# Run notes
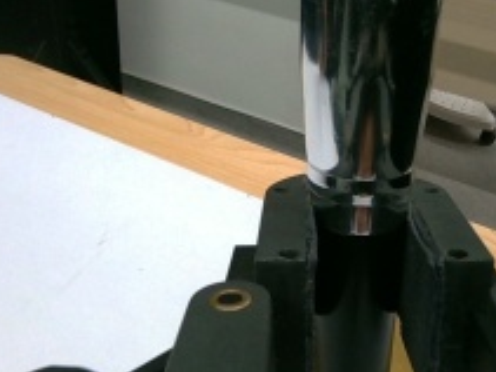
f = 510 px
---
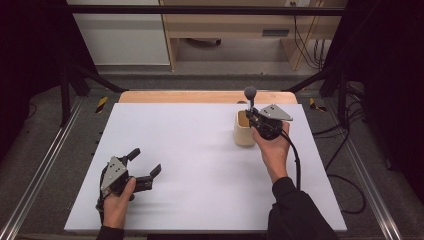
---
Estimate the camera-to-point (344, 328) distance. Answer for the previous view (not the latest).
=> 3.5 inches.
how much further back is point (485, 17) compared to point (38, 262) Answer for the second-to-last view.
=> 33.3 inches.
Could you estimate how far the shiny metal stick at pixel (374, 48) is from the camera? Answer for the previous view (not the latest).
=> 2.8 inches.
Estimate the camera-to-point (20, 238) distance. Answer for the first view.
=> 13.1 inches.
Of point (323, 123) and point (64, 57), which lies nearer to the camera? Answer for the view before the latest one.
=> Point (323, 123).
